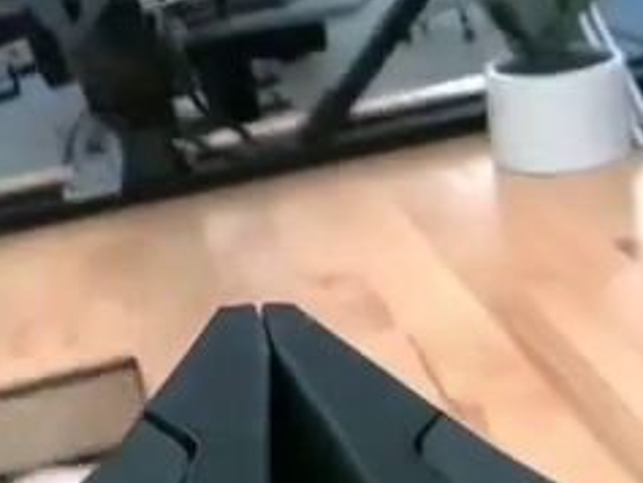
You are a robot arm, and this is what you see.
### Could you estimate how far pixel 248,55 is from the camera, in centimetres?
The camera is separated from pixel 248,55 by 113.1 cm.

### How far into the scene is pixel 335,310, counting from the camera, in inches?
The distance from the camera to pixel 335,310 is 20.6 in.

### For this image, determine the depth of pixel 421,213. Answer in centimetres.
From the lens, pixel 421,213 is about 63.6 cm away.

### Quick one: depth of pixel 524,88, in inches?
Measured from the camera, pixel 524,88 is 25.5 in away.

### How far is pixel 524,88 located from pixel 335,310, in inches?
The 3D distance between pixel 524,88 and pixel 335,310 comes to 9.3 in.

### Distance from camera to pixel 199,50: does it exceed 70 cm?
yes

